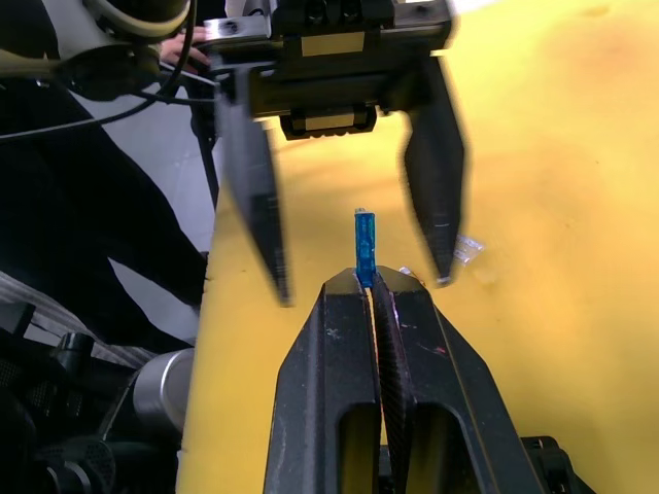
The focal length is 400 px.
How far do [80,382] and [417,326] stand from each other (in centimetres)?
64.8

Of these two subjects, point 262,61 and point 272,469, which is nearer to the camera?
point 272,469

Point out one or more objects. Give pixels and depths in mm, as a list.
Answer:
- blue fuse (365, 245): 97 mm

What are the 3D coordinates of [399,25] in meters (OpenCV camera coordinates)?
(0.022, -0.068, 0.121)

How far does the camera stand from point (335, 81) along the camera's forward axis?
138 mm

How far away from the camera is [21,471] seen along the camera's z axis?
0.237 metres

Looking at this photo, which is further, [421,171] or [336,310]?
[421,171]

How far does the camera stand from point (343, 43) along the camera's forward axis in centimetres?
12.2

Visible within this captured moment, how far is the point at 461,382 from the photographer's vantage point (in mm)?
63

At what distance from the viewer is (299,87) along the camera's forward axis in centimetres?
13.7

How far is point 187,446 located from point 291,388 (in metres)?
0.197

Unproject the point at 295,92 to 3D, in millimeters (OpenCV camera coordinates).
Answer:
(-12, -54, 139)

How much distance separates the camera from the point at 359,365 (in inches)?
2.47

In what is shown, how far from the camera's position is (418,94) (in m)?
0.138

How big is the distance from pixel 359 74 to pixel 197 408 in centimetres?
20.4

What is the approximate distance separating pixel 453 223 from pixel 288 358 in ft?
0.237

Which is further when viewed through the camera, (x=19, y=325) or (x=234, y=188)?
(x=19, y=325)

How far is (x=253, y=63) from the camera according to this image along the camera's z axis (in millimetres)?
124
